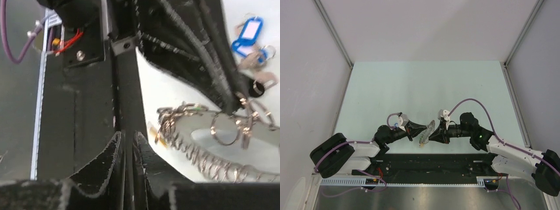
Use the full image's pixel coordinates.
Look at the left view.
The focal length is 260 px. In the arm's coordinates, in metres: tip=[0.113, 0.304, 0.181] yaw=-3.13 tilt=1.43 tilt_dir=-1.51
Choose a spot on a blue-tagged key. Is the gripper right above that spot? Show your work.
Blue-tagged key: pixel (249, 35)
Spot straight below the gripper: (174, 193)
Offset right in the picture ≈ 0.118 m
Offset up in the picture ≈ 0.193 m
Picture right, in the arm's axes = (cos(yaw), sin(yaw)) = (cos(-3.13), sin(-3.13)) = (-1.000, -0.012)
Picture up, in the arm's axes = (-sin(yaw), cos(yaw)) = (0.012, -1.000)
Move = offset right * picture right + offset up * picture up = 0.118 * (-1.000, -0.012) + 0.193 * (0.012, -1.000) = (-0.116, -0.194) m
New position = tip + move = (0.113, 0.304) + (-0.116, -0.194) = (-0.003, 0.110) m
Distance to move = sqrt((-0.116)^2 + (-0.194)^2) = 0.226 m
Lined up (within 0.02 m)? 0.226 >= 0.02, so no
